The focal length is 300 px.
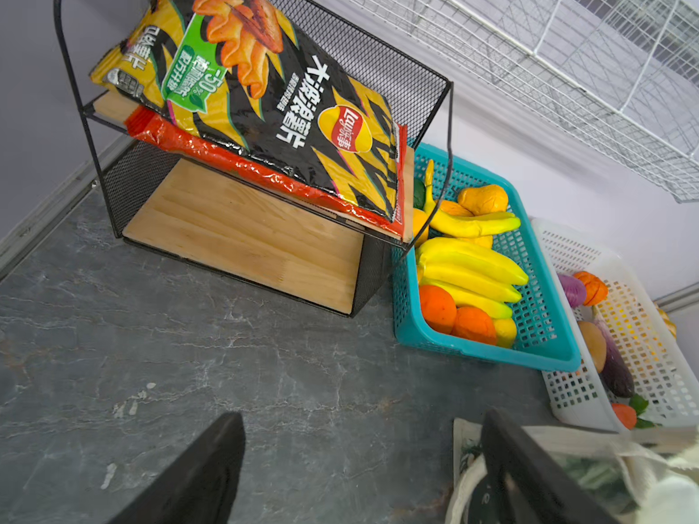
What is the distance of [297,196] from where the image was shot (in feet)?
0.83

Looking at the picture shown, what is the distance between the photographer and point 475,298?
1.473 ft

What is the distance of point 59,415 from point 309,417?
222 mm

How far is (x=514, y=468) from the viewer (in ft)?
0.25

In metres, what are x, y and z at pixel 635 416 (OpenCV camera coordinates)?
(0.461, 0.233, 0.477)

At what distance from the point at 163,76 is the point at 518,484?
27.8 cm

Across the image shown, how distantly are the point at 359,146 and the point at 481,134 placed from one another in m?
0.34

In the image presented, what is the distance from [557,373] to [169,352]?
21.41 inches

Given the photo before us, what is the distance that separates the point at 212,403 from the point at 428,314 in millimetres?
267

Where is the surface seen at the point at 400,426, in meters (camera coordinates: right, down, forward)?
(0.062, 0.188, 0.372)

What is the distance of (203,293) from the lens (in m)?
0.37

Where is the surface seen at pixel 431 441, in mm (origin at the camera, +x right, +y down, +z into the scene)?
(103, 209, 377)

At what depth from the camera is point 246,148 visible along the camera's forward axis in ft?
0.75

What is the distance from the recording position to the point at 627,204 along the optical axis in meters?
0.57

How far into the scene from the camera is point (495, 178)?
564 mm

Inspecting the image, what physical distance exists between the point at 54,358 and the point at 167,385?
98 mm

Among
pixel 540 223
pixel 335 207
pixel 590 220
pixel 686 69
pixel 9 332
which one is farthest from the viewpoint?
pixel 590 220

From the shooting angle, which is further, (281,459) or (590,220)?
(590,220)

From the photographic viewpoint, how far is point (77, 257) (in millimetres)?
336

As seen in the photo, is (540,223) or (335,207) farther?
(540,223)

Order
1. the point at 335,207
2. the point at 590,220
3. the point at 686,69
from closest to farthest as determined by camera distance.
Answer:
the point at 335,207 → the point at 686,69 → the point at 590,220

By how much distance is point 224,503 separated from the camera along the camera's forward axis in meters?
0.09

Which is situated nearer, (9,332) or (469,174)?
(9,332)
